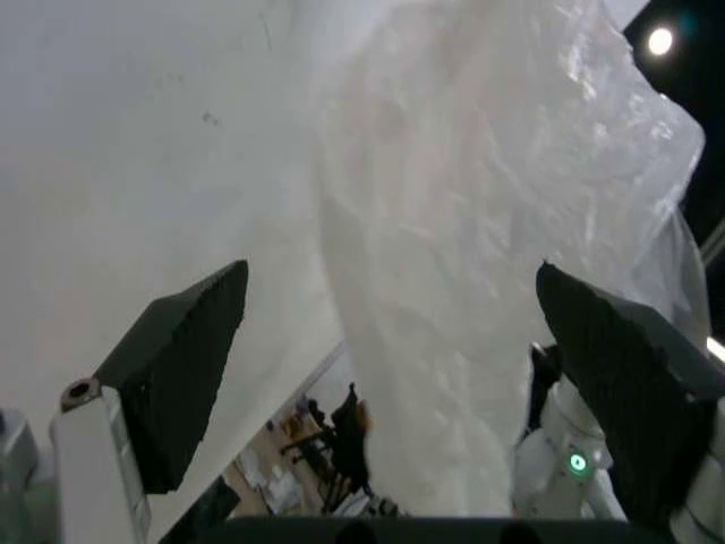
Which has the larger depth value, point x=281, y=241 or point x=617, y=351?
Options: point x=617, y=351 | point x=281, y=241
-> point x=281, y=241
Which has the larger depth value, point x=109, y=264 or point x=719, y=428?
Options: point x=719, y=428 | point x=109, y=264
-> point x=109, y=264
Which has the larger depth value, point x=313, y=357 or point x=87, y=153?
Options: point x=87, y=153 | point x=313, y=357
-> point x=313, y=357
Find the depth of point x=32, y=257.
Options: 8 inches | 29 inches | 19 inches | 12 inches
-> 12 inches
Give the 3D distance separating point x=32, y=257 and point x=617, y=351.
Options: 27 inches | 46 inches | 16 inches | 9 inches
-> 16 inches
Point x=719, y=428 from point x=281, y=241, distance?
Options: 18 inches | 13 inches | 9 inches
-> 18 inches
how far is point x=109, y=264 from point x=313, y=357 in real life
Options: 58 inches | 38 inches | 16 inches | 24 inches
-> 16 inches
